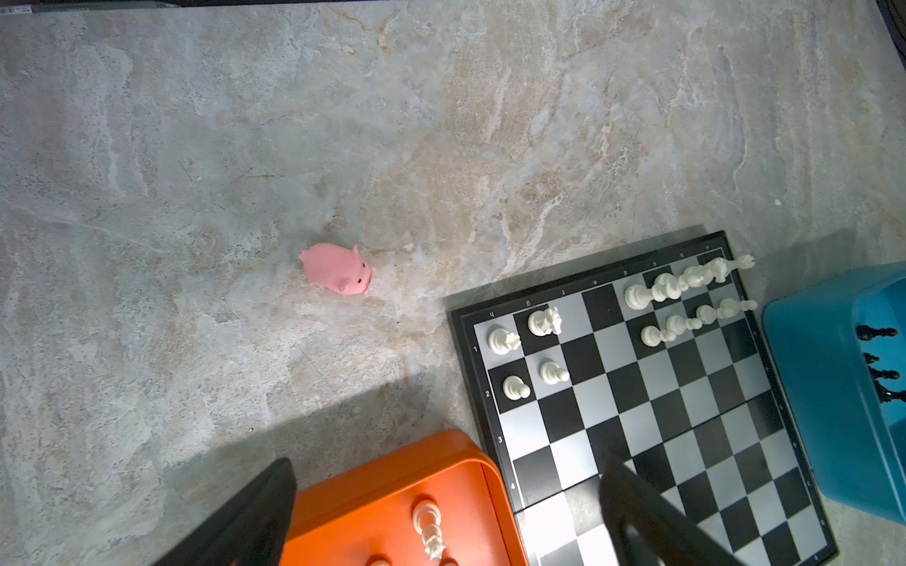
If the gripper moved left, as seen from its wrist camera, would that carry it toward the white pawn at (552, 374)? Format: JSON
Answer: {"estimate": "no"}
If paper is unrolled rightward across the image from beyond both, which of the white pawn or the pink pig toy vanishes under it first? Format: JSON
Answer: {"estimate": "the pink pig toy"}
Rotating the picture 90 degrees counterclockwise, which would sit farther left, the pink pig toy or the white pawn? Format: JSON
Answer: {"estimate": "the pink pig toy"}
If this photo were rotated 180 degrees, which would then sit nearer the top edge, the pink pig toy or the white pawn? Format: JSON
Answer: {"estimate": "the white pawn"}
